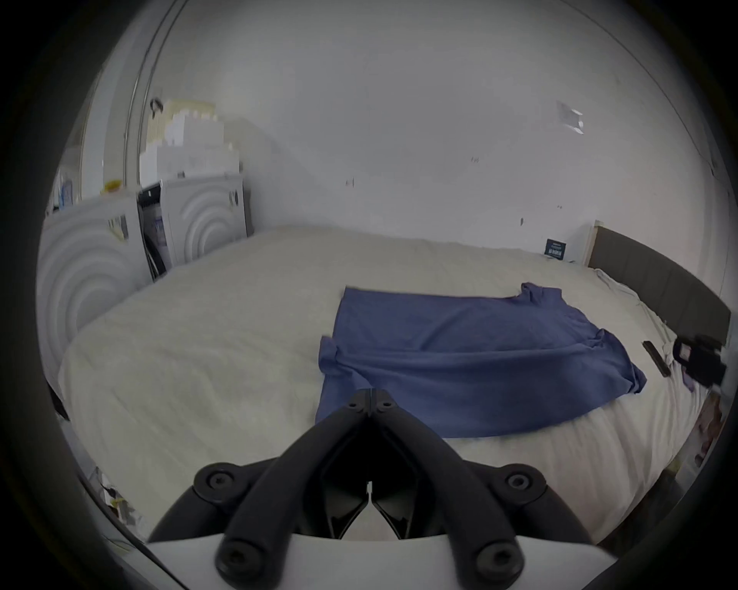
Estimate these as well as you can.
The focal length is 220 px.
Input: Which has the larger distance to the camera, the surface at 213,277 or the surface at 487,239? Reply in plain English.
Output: That would be the surface at 487,239.
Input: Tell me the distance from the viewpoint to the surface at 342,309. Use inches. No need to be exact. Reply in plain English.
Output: Its depth is about 16 inches.
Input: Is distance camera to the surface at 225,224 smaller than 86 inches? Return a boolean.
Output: true
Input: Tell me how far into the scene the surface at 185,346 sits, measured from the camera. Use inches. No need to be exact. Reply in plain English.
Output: Roughly 11 inches from the viewpoint.
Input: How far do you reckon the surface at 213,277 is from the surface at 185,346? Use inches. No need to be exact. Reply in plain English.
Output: Looks like 12 inches.
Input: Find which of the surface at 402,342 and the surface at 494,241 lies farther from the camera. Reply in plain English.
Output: The surface at 494,241 sits farther back.
